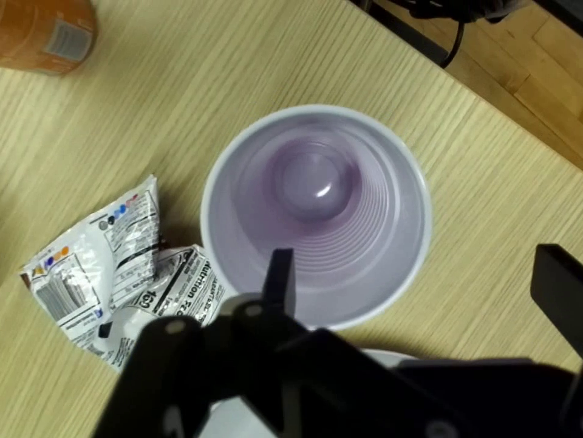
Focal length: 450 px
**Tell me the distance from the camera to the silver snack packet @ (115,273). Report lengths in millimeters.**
265mm or so.

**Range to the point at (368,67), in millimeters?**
Approximately 275mm.

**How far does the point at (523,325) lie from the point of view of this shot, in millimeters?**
That's 304mm.

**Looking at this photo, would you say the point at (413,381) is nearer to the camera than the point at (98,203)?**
Yes

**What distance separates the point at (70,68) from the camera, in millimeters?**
Estimated at 272mm.

